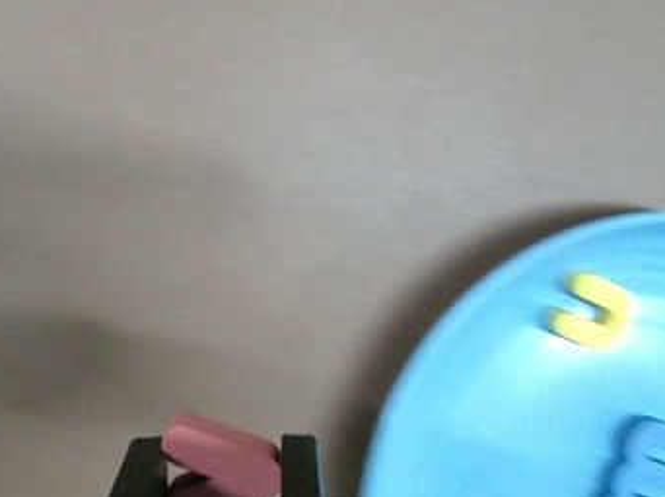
Question: What is the distance between the camera and the yellow letter at (x=617, y=311) (centimetres)?
Answer: 25.9 centimetres.

Question: I want the depth gap: how far behind the pink foam letter at (x=220, y=459) is the point at (x=467, y=45) (centimetres)?
Answer: 10.2 centimetres.

Question: How much distance separates the camera from the dark blue letter at (x=642, y=470) (centimetres)?
Answer: 27.0 centimetres.

Question: What's the range from the camera to the point at (x=584, y=68) (centimetres)?
Answer: 26.1 centimetres.

